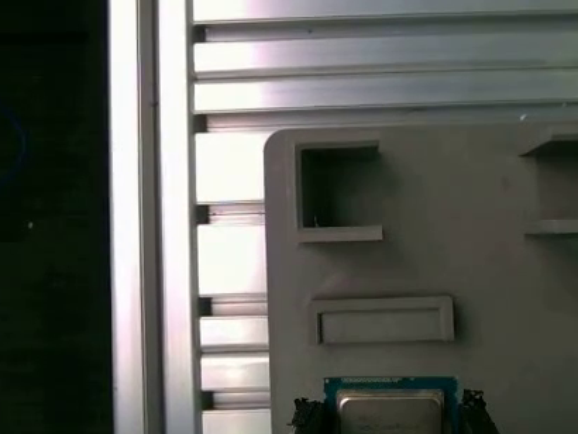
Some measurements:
> In the wrist camera image, does the grey fixture tray @ column 439, row 250 need to be moved right or left to be at the grey holder block @ column 351, row 320?
left
> Can you tell me if the grey holder block @ column 351, row 320 is narrow enough for a gripper that opens to 3.5 centimetres? Write 1 for yes and 0 for no.
1
> To get to the grey fixture tray @ column 439, row 250, what vertical direction in the photo does the grey holder block @ column 351, row 320 need to move in?
up
